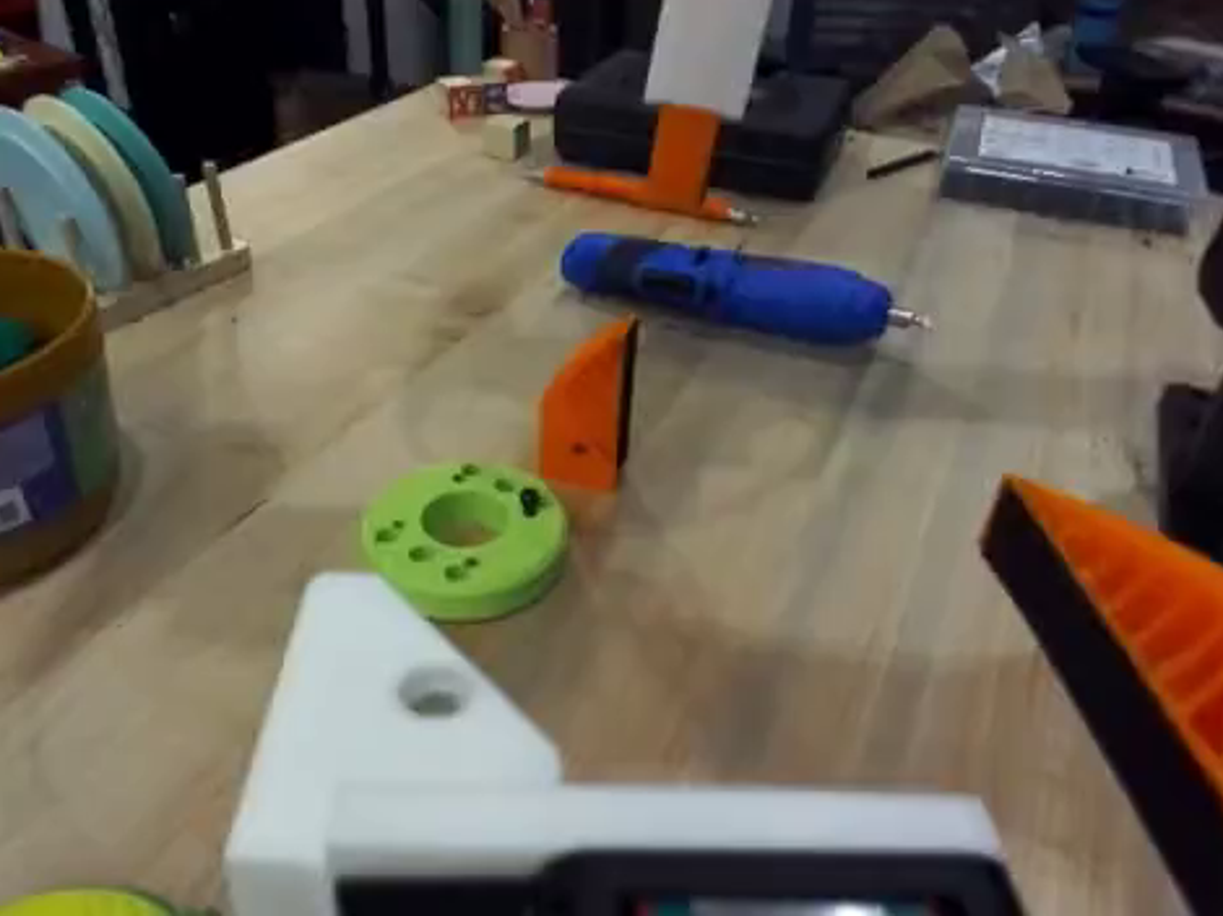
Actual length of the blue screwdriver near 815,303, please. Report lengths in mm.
~238 millimeters
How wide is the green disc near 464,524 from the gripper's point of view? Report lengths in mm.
~86 millimeters
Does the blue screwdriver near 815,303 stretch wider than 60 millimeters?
No
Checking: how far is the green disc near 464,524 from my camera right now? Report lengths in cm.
~42.7 centimeters
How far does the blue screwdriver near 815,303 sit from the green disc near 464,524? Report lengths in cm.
~26.7 centimeters
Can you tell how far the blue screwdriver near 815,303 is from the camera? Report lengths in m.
~0.563 meters
